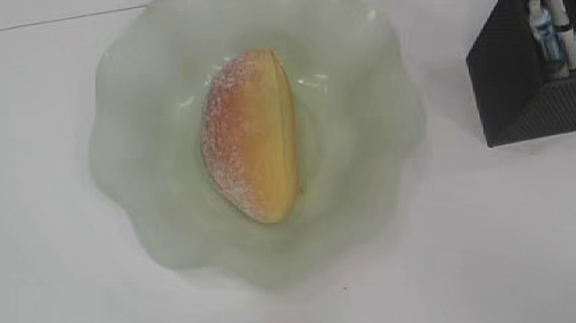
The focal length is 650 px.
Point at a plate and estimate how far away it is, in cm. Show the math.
Position in the image: (358, 102)
Edge pixels: (97, 111), (416, 140)
Apparent size = sqrt((416 - 97)^2 + (140 - 111)^2) = 320 px
True size ≈ 21.1 cm
Depth = focal length * true size / apparent size = 650 * 21.1 / 320 = 42.9 cm
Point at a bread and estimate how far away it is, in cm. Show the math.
Position in the image: (248, 113)
Edge pixels: (242, 54), (254, 217)
Apparent size = sqrt((254 - 242)^2 + (217 - 54)^2) = 163 px
True size ≈ 10.8 cm
Depth = focal length * true size / apparent size = 650 * 10.8 / 163 = 43.1 cm
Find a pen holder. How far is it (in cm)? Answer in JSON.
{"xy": [522, 105], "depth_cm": 39.8}
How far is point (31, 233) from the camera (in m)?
0.475
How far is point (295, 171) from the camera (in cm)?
43.2
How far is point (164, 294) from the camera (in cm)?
46.0
